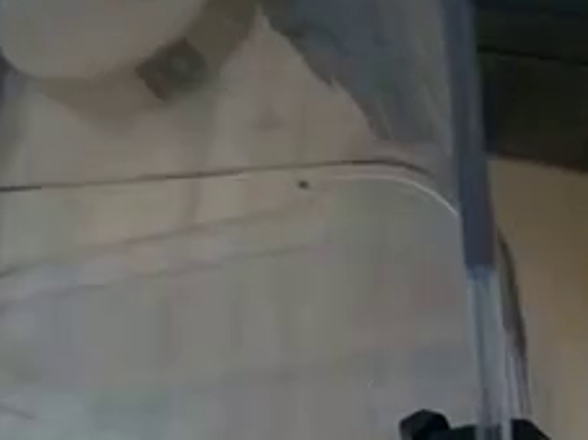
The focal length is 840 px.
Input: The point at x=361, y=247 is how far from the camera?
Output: 0.344 m.
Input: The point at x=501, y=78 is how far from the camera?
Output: 0.287 m.
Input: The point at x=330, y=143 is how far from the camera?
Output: 0.371 m.
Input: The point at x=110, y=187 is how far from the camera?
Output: 0.411 m.
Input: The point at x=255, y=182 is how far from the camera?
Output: 0.381 m.
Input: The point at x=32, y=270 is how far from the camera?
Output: 0.407 m.
